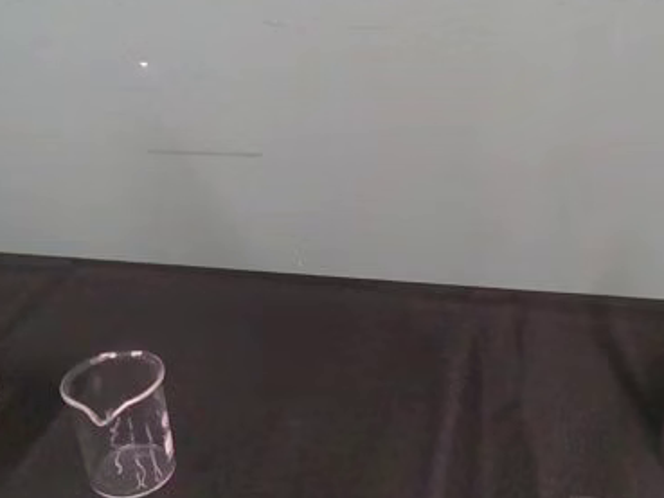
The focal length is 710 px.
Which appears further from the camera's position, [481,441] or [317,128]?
[317,128]

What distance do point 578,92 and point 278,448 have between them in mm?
472

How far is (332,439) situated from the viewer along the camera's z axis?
322mm

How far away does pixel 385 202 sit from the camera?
0.725m

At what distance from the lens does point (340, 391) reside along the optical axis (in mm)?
353

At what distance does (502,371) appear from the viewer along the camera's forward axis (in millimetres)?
363

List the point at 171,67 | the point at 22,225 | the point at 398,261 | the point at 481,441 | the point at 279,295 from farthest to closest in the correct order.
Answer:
the point at 22,225, the point at 398,261, the point at 171,67, the point at 279,295, the point at 481,441

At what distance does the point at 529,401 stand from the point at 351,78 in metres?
0.413

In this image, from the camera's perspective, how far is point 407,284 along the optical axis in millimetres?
441

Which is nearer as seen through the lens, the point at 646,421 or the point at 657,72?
the point at 646,421

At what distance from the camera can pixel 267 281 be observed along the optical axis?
44.9cm

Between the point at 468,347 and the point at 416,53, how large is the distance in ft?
1.168

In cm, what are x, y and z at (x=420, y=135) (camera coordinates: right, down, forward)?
(8.6, -10.9, 68.6)

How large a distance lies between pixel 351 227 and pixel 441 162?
0.387 ft

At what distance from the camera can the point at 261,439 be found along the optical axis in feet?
1.060

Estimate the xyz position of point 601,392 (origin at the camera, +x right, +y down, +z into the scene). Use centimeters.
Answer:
(13.6, 7.3, 34.5)

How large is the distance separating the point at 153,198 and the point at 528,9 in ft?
1.378

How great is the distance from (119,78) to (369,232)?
0.948 feet

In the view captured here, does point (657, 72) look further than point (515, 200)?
No

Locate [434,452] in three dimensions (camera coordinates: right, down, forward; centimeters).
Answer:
(4.6, 9.1, 31.3)

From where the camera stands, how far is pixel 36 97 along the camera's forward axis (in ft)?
2.409

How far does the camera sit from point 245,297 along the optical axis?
0.432 metres

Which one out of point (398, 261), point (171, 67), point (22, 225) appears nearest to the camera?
point (171, 67)
